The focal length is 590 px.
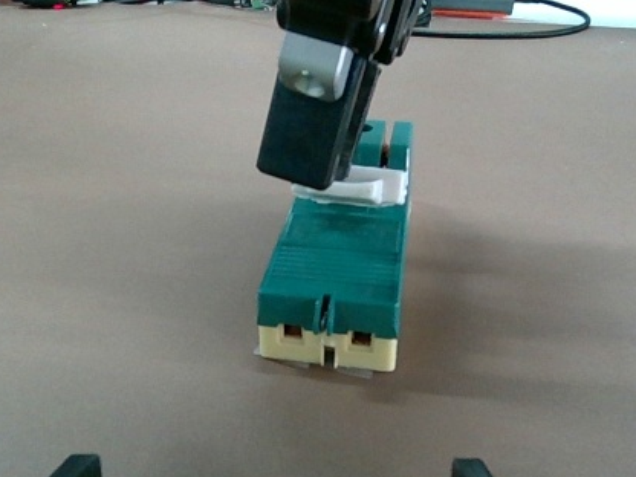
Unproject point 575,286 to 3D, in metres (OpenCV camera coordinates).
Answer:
(0.100, 0.019, 0.226)

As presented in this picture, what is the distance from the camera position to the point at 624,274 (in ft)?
0.764

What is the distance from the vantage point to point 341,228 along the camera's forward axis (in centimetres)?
21.1

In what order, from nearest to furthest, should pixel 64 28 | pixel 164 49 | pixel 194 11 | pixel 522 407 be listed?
1. pixel 522 407
2. pixel 164 49
3. pixel 64 28
4. pixel 194 11

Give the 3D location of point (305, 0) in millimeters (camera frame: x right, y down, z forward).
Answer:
(-3, -58, 148)

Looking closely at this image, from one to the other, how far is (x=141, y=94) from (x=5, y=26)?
0.942ft

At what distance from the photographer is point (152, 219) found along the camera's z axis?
273 mm

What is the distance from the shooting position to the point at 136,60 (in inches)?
19.64

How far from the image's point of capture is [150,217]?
0.275 meters

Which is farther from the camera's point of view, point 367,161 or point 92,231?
point 92,231

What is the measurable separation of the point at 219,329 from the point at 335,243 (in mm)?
50

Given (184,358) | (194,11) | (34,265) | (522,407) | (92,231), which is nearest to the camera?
(522,407)

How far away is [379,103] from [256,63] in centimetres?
13.2

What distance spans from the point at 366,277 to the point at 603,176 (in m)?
0.188

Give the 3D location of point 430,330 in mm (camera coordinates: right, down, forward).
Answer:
(39, 32, 205)

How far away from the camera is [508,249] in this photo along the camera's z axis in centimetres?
24.9

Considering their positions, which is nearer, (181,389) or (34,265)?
(181,389)

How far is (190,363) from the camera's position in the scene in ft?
0.630

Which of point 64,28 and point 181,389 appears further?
point 64,28

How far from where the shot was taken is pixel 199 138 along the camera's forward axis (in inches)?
14.03

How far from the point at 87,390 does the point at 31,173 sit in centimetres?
17.6

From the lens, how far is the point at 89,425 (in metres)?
0.170

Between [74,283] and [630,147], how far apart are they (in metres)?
0.305
